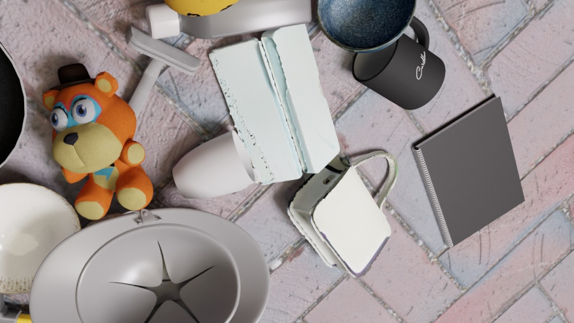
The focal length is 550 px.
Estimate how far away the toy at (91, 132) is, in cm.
62.6
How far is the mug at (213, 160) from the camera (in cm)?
71.2
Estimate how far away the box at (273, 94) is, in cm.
70.7
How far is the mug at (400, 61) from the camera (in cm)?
71.3
